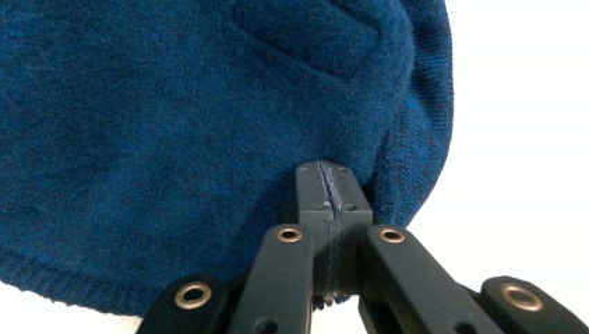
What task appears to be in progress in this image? The gripper appears to be grasping or handling a piece of fabric.
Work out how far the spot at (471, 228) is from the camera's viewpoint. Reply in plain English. About 12.2 cm from the camera.
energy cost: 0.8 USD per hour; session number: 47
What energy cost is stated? The stated energy cost is 0.8 USD per hour.
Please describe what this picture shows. The picture shows a dark gripper with its jaws at the edge of a dark blue fabric item that lies on a white surface.
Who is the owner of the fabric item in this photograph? The photograph cannot show that.
